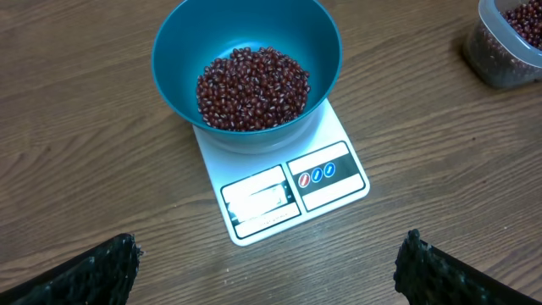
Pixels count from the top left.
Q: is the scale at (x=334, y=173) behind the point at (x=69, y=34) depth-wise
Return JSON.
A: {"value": false}
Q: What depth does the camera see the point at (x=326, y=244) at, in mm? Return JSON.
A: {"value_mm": 279}
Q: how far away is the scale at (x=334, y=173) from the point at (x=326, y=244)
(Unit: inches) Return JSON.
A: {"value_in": 2.9}
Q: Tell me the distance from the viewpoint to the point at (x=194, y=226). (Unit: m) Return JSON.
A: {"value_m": 0.288}
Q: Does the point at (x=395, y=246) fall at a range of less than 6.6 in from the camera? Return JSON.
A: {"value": false}
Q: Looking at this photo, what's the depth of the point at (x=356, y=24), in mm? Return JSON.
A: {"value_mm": 379}
